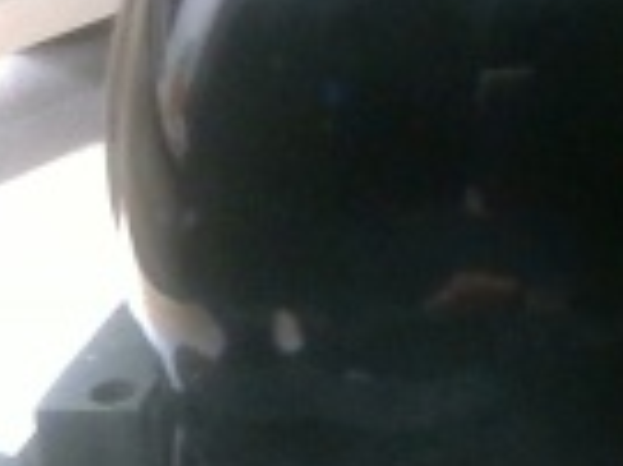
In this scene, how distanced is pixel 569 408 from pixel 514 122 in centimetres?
1.6

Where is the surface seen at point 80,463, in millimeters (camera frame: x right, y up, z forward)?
(-17, -17, 79)

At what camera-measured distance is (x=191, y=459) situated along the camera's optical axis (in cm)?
8.5

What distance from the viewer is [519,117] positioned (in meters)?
0.050

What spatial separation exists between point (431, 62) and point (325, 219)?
0.036ft

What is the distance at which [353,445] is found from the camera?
62 mm

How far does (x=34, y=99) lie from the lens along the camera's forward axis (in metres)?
1.867

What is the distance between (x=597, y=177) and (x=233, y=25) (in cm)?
2.2

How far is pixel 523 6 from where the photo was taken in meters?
0.049

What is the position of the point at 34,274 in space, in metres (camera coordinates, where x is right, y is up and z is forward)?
(-0.092, -0.014, 0.364)

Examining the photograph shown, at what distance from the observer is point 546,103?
0.162ft

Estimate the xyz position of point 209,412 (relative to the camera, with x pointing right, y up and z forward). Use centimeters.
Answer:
(-0.7, -1.2, 7.0)

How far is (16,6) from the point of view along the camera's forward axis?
1.604 metres

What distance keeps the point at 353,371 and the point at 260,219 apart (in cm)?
1.0

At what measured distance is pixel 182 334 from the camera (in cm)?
6.8

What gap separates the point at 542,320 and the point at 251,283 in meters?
0.018

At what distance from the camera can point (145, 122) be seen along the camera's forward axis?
66mm
